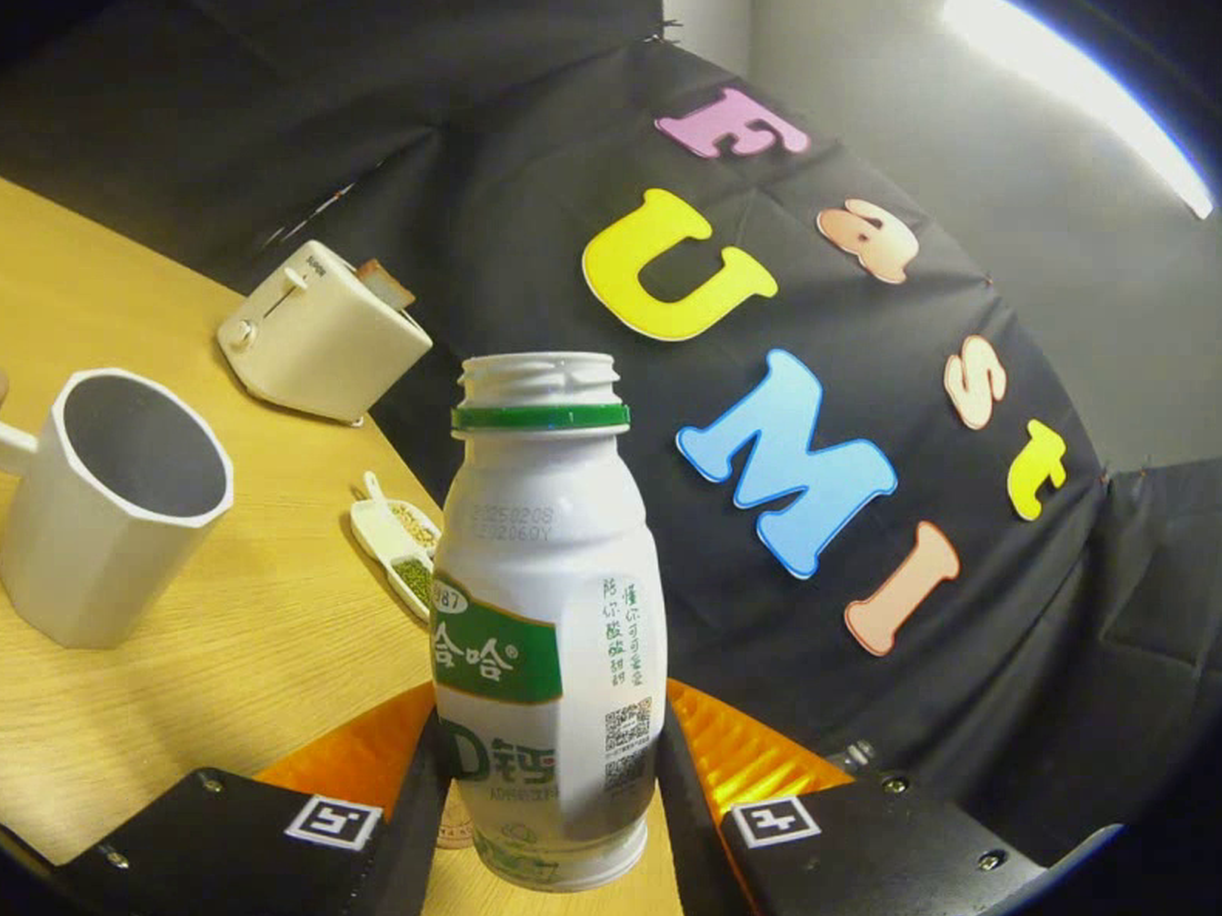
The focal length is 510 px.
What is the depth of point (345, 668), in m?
0.298
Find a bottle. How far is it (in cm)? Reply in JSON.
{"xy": [543, 621], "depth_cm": 9.4}
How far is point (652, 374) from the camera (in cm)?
82.6
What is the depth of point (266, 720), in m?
0.204
